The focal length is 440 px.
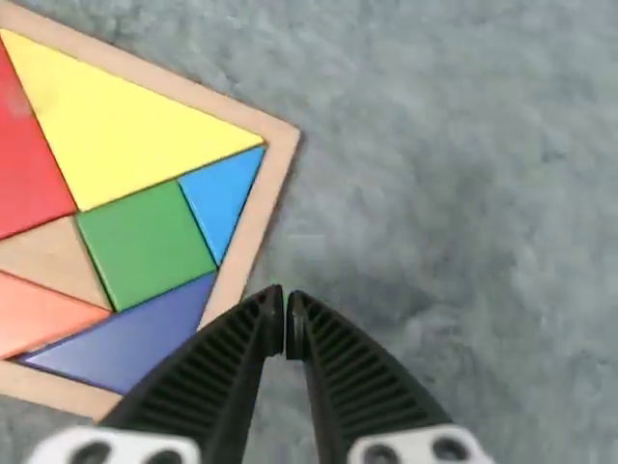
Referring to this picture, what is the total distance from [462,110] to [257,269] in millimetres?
115

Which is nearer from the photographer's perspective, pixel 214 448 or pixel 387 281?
pixel 214 448

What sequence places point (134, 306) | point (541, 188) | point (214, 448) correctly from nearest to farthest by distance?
point (214, 448)
point (134, 306)
point (541, 188)

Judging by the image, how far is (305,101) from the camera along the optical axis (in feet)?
0.597

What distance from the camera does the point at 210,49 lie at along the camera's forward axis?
0.578 feet

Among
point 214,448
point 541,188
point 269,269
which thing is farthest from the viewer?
point 541,188

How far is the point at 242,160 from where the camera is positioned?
0.540 feet

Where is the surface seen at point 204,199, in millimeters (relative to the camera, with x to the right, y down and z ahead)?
(-36, -10, 160)

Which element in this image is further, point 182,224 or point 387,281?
point 387,281

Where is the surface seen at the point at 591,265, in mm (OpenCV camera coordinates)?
(131, 18, 200)

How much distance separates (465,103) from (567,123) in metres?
0.052

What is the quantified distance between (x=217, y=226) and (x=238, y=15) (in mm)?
89

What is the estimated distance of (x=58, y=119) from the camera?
0.154 m

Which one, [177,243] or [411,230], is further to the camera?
[411,230]

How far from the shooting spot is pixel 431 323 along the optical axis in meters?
0.181

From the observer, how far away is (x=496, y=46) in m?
0.205

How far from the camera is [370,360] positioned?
99mm

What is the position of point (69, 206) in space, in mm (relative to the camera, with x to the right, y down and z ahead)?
(-80, -7, 150)

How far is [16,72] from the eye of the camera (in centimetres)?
15.3

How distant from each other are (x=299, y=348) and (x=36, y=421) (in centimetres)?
10.1

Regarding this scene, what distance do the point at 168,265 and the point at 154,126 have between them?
0.169 ft

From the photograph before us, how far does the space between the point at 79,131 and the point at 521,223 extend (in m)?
0.183

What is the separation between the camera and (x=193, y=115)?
16.4cm
